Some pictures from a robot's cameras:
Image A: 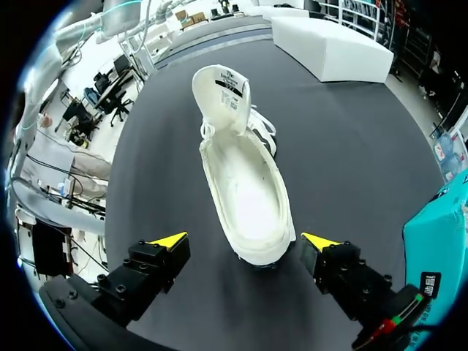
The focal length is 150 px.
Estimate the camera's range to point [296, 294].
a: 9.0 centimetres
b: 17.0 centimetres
b: 17.0 centimetres
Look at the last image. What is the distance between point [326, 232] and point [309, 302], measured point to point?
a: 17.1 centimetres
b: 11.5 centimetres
b: 11.5 centimetres
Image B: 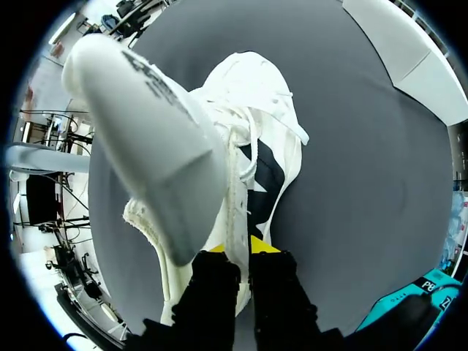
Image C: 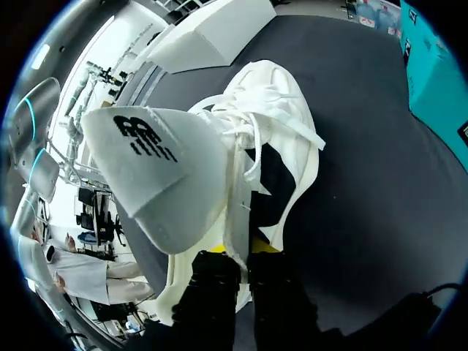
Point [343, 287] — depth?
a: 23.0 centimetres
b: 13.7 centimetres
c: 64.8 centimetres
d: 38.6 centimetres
b: 13.7 centimetres
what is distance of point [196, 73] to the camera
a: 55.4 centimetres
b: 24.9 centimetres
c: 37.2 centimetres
c: 37.2 centimetres
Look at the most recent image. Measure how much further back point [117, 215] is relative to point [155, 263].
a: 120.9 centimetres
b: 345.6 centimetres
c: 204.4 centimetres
c: 204.4 centimetres
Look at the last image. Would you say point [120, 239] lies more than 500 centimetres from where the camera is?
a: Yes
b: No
b: No
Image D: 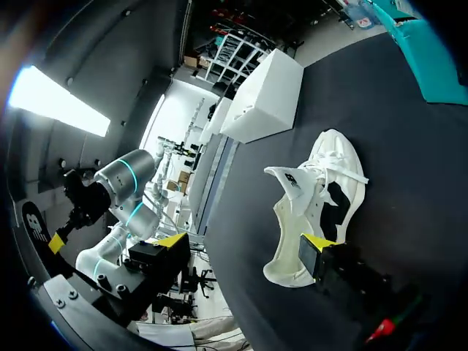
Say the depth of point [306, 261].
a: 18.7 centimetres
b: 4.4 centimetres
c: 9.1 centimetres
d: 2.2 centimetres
c: 9.1 centimetres
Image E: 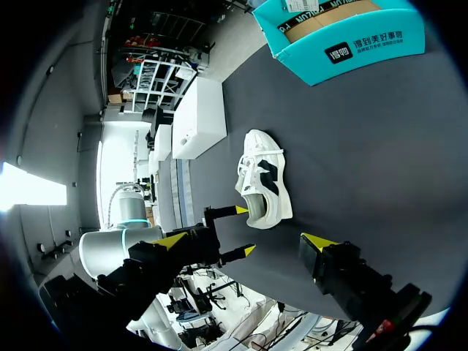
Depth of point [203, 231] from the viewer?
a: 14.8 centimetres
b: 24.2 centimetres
b: 24.2 centimetres
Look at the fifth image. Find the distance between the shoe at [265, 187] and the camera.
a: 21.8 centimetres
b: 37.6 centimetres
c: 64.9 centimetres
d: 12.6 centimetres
b: 37.6 centimetres
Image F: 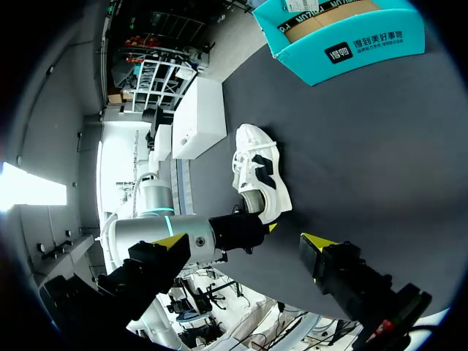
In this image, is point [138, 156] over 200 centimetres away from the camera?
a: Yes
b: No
a: Yes
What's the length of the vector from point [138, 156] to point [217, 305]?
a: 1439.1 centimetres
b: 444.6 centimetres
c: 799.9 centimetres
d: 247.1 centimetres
b: 444.6 centimetres
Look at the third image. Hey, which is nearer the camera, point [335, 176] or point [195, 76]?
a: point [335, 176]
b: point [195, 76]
a: point [335, 176]
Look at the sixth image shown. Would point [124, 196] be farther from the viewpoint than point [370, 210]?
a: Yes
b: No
a: Yes
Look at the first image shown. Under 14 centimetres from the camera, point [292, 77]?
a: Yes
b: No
b: No
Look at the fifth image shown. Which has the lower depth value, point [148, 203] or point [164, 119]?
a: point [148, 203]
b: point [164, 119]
b: point [164, 119]
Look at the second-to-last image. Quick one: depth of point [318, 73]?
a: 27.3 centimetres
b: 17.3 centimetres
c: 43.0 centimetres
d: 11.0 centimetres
a: 27.3 centimetres
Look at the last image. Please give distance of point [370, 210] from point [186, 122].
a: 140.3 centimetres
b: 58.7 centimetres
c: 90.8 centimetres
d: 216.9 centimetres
c: 90.8 centimetres
